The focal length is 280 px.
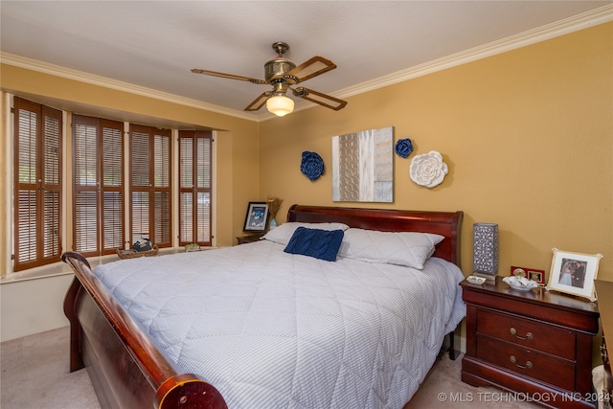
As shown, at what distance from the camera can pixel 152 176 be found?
3.89 m

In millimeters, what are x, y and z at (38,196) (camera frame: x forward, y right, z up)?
(2916, -2758, 79)

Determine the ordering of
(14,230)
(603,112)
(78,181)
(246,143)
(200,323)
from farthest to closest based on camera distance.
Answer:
(246,143)
(78,181)
(14,230)
(603,112)
(200,323)

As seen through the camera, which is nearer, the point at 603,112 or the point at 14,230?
the point at 603,112

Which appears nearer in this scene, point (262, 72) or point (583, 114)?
point (583, 114)

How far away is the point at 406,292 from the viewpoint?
170cm

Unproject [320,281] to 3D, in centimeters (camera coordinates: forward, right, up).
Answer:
(180, 9, -49)

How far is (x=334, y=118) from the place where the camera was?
3.39 meters

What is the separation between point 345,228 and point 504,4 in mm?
2061

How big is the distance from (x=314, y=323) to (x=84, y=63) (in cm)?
314

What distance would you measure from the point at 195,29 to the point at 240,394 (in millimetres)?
2324

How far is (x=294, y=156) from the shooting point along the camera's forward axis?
3867mm

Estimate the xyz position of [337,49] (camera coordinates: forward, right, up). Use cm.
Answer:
(237, 26, 130)

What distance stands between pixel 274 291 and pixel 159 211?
10.0ft

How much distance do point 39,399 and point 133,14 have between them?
2.64 m

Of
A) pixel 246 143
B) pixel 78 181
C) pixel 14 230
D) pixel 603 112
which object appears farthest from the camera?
pixel 246 143

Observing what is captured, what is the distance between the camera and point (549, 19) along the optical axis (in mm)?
1974

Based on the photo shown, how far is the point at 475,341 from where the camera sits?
2.03m

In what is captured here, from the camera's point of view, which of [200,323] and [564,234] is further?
[564,234]

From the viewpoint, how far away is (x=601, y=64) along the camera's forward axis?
1882 millimetres

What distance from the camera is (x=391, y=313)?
1.48 m

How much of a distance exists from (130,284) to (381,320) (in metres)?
1.48

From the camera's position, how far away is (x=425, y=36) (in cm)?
219
